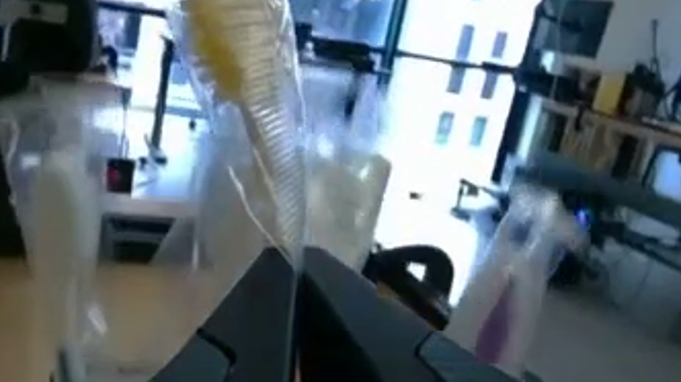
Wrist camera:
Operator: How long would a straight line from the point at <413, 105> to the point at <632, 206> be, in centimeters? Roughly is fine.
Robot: about 183 cm
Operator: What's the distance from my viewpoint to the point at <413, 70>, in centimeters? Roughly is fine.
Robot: about 473 cm
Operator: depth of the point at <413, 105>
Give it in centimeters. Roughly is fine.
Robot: about 477 cm
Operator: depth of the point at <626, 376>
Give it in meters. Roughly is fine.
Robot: about 2.49 m
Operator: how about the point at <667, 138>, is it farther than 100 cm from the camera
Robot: yes
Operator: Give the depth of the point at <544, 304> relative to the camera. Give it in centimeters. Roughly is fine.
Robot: about 299 cm
